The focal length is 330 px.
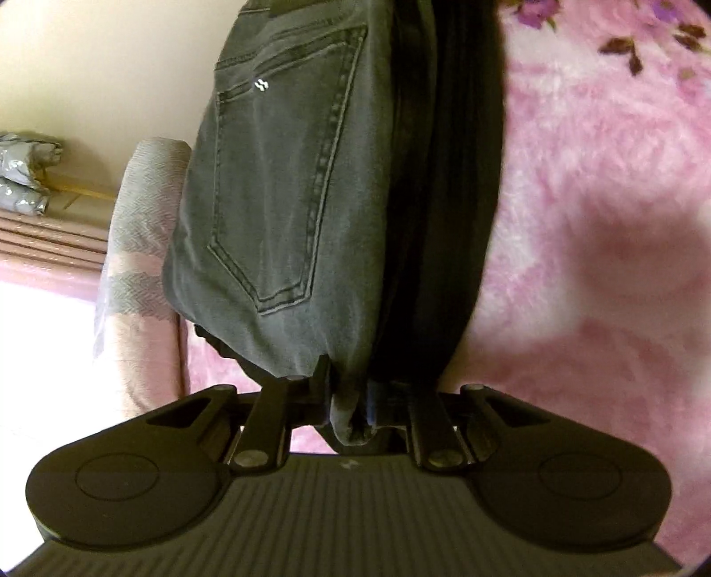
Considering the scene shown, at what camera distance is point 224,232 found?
0.895ft

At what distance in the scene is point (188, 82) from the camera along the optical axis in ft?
3.555

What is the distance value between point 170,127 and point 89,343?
3.695 ft

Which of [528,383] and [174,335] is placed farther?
[174,335]

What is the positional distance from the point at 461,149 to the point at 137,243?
0.540 m

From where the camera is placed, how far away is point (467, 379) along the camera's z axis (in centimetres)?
19.5

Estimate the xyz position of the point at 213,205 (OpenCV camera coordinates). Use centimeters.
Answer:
(-13.0, -7.8, 27.7)

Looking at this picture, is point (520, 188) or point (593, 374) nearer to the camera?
point (593, 374)

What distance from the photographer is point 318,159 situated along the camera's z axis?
177 millimetres

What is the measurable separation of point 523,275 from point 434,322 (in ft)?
0.202

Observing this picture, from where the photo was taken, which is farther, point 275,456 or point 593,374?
point 593,374

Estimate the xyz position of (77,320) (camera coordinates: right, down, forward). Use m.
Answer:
(-1.354, 0.145, 1.178)

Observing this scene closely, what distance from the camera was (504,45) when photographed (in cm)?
18.8

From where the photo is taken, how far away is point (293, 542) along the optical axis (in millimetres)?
40

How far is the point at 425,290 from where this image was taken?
18.4cm

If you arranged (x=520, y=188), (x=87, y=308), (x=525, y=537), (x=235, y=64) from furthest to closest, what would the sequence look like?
1. (x=87, y=308)
2. (x=235, y=64)
3. (x=520, y=188)
4. (x=525, y=537)

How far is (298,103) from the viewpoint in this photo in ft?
0.614

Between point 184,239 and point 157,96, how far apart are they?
52.58 inches

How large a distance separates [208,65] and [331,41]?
131.0cm

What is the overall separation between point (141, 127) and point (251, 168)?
1.537 metres

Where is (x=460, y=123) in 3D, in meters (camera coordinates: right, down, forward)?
(0.066, -0.106, 0.182)

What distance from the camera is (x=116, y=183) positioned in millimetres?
1490

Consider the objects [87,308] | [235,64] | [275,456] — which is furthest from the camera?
[87,308]
